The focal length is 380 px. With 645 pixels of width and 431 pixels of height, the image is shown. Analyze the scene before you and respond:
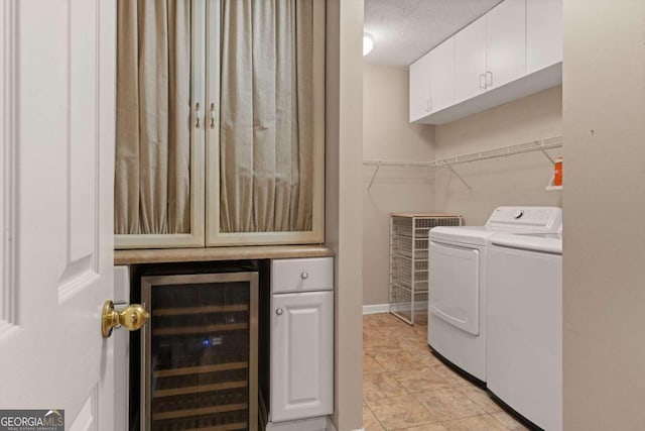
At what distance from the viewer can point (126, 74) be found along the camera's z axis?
5.19 feet

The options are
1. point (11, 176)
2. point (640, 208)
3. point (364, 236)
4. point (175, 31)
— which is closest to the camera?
point (11, 176)

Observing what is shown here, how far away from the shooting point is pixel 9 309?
360mm

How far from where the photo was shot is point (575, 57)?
52.0 inches

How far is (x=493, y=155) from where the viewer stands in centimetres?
323

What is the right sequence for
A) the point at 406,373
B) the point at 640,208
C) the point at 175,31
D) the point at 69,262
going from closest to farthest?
1. the point at 69,262
2. the point at 640,208
3. the point at 175,31
4. the point at 406,373

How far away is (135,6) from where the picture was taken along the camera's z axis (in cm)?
159

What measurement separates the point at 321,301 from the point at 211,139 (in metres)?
0.88

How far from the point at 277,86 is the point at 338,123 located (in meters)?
0.37

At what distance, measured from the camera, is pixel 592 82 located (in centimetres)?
126

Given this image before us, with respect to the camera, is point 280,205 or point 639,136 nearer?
point 639,136

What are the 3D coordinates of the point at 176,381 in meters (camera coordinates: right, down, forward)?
(-0.61, 0.69, 1.58)

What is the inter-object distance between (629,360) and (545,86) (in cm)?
213

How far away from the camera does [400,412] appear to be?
2039 millimetres

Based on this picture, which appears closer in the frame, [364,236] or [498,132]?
[498,132]

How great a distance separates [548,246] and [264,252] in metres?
1.33

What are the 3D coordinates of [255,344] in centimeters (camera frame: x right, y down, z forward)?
(-29, 56, 164)

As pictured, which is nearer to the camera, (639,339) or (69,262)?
(69,262)

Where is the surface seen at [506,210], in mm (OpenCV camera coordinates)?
(1439, -39, 2963)

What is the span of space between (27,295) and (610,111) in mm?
1524

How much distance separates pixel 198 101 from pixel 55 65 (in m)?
1.29

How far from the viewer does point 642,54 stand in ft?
3.65

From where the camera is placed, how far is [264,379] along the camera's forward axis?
6.21ft
